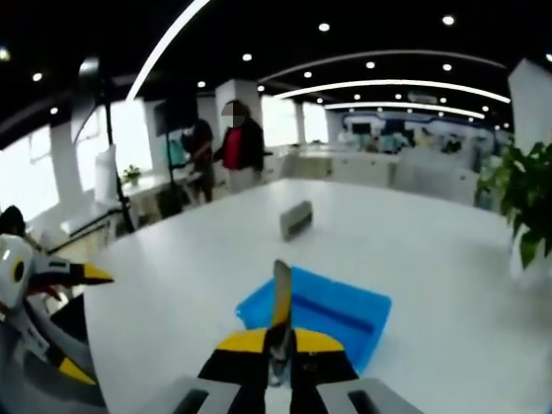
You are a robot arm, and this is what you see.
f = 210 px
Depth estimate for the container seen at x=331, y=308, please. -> 28.1 centimeters
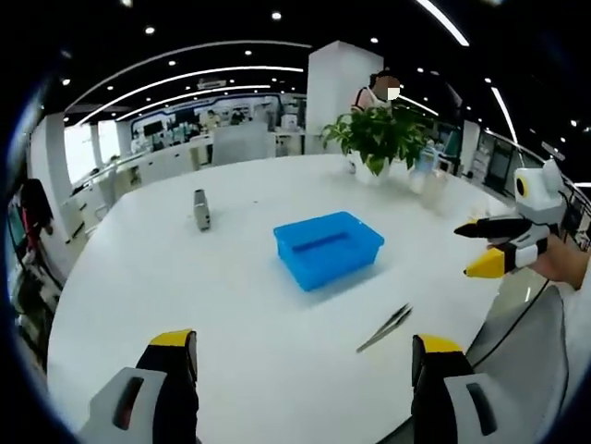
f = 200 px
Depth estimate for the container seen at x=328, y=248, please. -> 39.0 centimeters
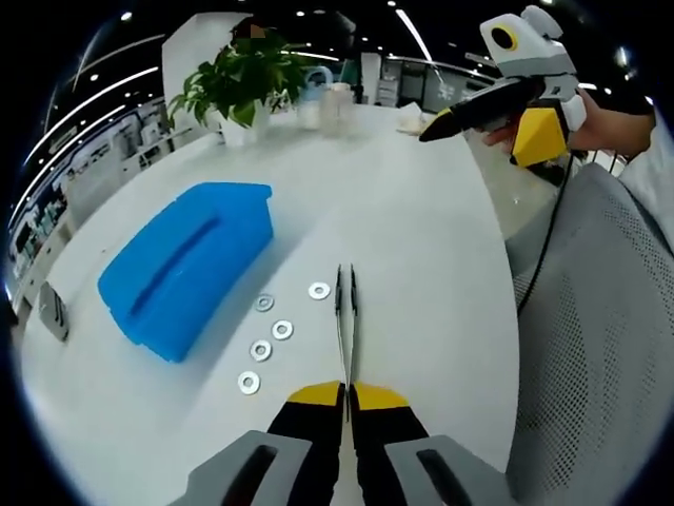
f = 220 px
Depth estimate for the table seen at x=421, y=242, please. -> 21.4 centimeters
